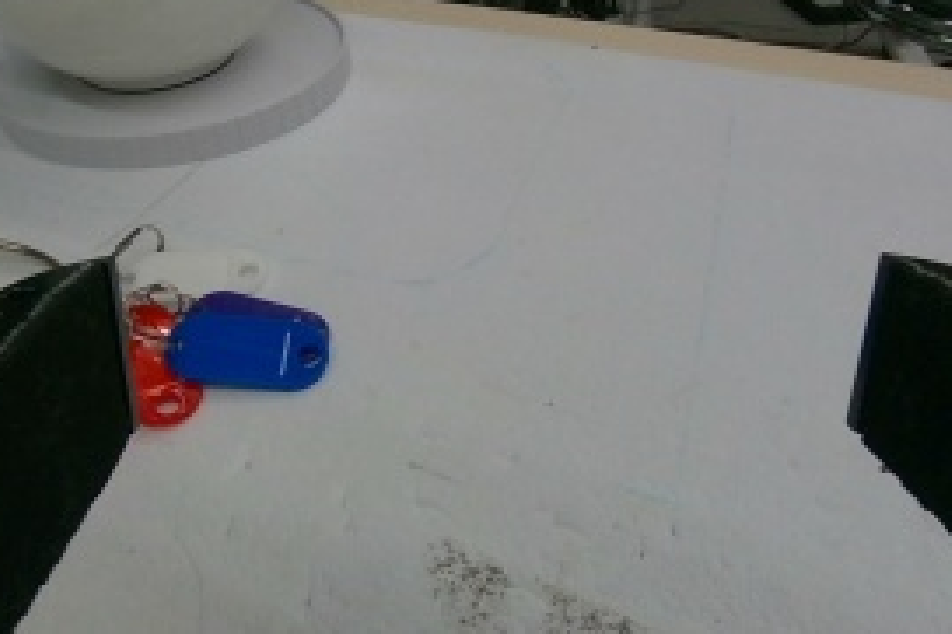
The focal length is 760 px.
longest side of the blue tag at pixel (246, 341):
4.4 cm.
